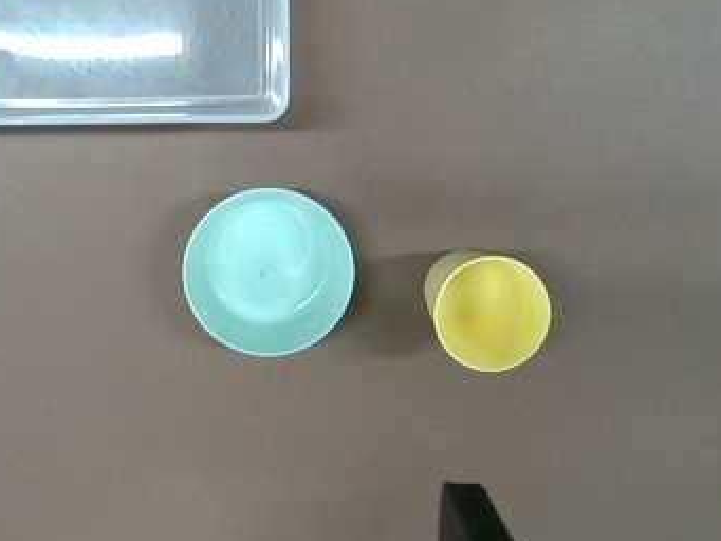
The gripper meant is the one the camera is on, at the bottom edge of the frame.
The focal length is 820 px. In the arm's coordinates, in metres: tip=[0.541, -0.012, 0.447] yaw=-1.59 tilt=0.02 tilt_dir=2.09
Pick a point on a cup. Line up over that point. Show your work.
Cup: at (491, 313)
Spot straight below the gripper: (247, 247)
Gap right in the picture ~ 0.172 m
Gap up in the picture ~ -0.047 m
Picture right, in the arm's axes = (cos(yaw), sin(yaw)) = (cos(-1.59), sin(-1.59)) = (-0.019, -1.000)
Picture up, in the arm's axes = (-sin(yaw), cos(yaw)) = (1.000, -0.019)
Move = gap right * picture right + gap up * picture up = 0.172 * (-0.019, -1.000) + (-0.047) * (1.000, -0.019) = (-0.050, -0.171) m
Goal = tip + move = (0.541, -0.012) + (-0.050, -0.171) = (0.491, -0.183) m
Distance to move = sqrt((-0.050)**2 + (-0.171)**2) = 0.178 m
Lined up already (within 0.02 m)? 0.178 >= 0.02, so no
